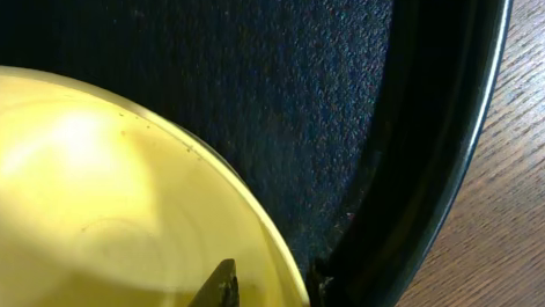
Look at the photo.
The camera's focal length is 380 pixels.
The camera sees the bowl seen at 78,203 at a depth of 0.112 meters.
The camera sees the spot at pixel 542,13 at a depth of 0.109 meters.
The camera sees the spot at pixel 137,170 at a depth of 0.109 meters.
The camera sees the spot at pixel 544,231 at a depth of 0.121 meters.
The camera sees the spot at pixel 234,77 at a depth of 0.112 meters.
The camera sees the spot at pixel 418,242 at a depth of 0.108 meters.
